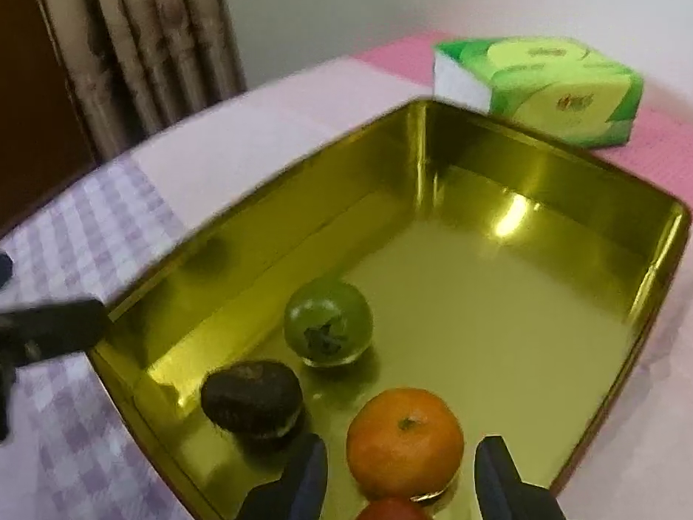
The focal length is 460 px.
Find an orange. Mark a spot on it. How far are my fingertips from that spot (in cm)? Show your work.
Where the fingertips would meet: at (401, 454), depth ≈ 12.9 cm
Orange: at (405, 443), depth ≈ 14.4 cm
Ahead = object depth - fingertip depth = 14.4 - 12.9 = 1.5 cm
Right of the fingertips ≈ 0.2 cm
Down from the fingertips ≈ 0.0 cm
Total distance = √(ahead² + right² + down²) = √(1.5² + 0.2² + 0.0²) = 1.5 cm
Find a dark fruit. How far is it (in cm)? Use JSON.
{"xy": [254, 400], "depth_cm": 15.8}
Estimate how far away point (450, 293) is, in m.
0.222
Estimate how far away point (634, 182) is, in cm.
20.2
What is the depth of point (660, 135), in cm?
32.4
